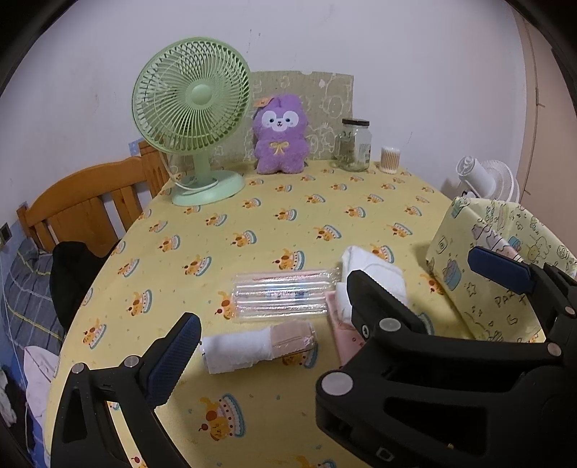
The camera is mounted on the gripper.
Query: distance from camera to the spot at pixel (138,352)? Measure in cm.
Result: Roughly 16.0 centimeters.
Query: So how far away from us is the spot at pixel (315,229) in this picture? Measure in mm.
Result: Roughly 316 millimeters.
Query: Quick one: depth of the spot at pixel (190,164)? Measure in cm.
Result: Roughly 57.0 centimeters.
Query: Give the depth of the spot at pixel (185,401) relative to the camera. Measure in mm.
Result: Roughly 131 millimeters.
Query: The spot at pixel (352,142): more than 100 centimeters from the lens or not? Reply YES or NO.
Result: NO.
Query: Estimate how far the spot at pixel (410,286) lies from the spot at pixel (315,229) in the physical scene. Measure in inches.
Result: Roughly 6.1 inches.
